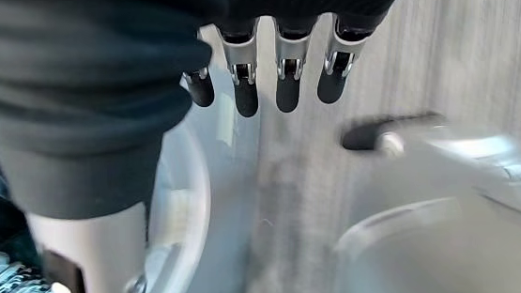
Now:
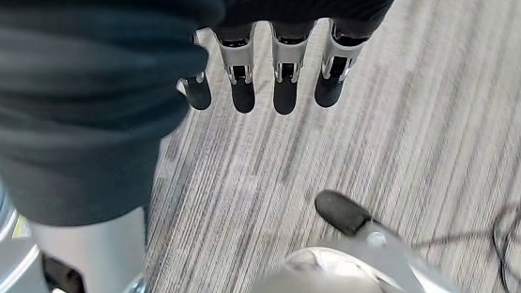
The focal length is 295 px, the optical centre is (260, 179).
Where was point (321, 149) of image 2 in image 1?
[425, 87]
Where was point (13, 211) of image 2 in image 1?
hidden
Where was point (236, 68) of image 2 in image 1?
on the gripper
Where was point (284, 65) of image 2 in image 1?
on the gripper
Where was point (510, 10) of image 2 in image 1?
out of view
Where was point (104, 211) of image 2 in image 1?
on the gripper
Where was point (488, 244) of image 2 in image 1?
out of view
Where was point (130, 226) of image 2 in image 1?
on the gripper
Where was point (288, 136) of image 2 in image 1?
[380, 85]
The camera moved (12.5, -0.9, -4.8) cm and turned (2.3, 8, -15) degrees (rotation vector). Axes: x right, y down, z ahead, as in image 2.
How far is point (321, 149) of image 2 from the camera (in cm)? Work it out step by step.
Same point in image 1: (425, 87)
Lens distortion: small
Corrected for the turn = (425, 87) rotated by (-2.3, -8, 15) degrees = (389, 143)
Parallax in x = 389 - 321 = 68 px
Pixels from centre = 389 - 260 = 129 px
Depth = (focal length * move right - pixels from centre * move ahead) / parallax = (295 * 12.5 - 129 * (-4.8)) / 68 = (3687.5 - (-619.2)) / 68 = 4306.7 / 68 = 63.3 cm
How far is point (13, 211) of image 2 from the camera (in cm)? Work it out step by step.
Same point in image 1: hidden, so can't triangulate
Depth: about 45.2 cm
